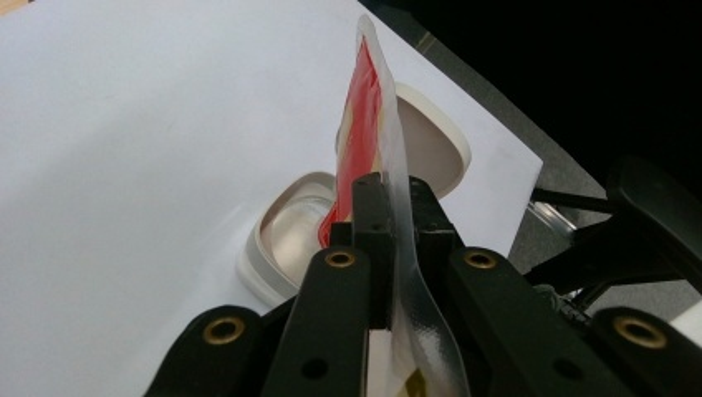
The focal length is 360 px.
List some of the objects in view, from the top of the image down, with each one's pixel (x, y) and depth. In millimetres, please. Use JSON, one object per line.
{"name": "black office chair", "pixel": [653, 232], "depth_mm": 385}
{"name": "white plastic container", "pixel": [278, 250], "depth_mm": 231}

